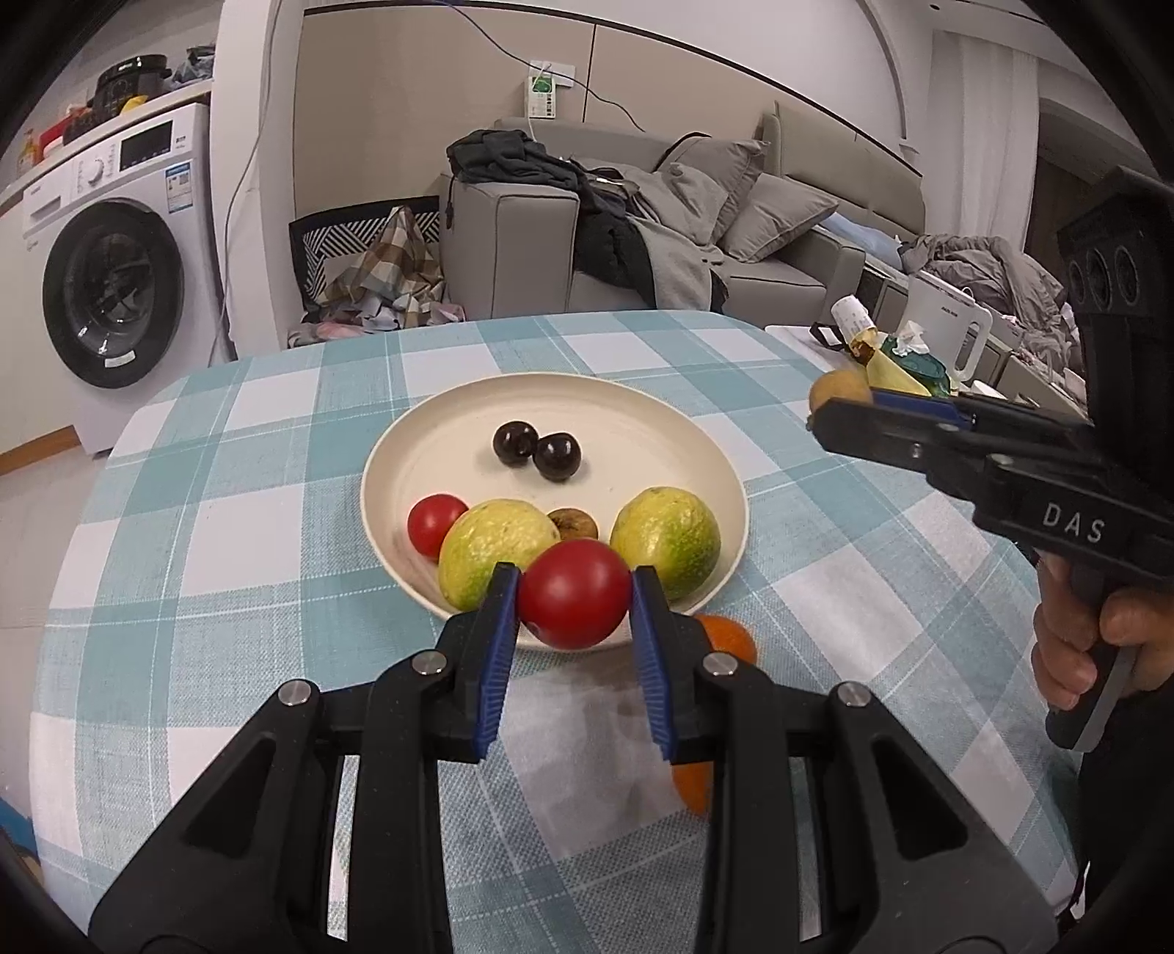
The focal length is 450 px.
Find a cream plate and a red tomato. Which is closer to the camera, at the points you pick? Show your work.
Cream plate: at (637, 442), depth ≈ 28.4 cm
Red tomato: at (577, 591), depth ≈ 10.7 cm
Depths: 10.7 < 28.4
Closer: red tomato
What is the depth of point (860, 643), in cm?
18.3
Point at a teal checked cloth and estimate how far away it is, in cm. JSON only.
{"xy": [221, 571], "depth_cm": 17.5}
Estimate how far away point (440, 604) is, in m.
0.167
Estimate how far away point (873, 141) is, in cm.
174.2
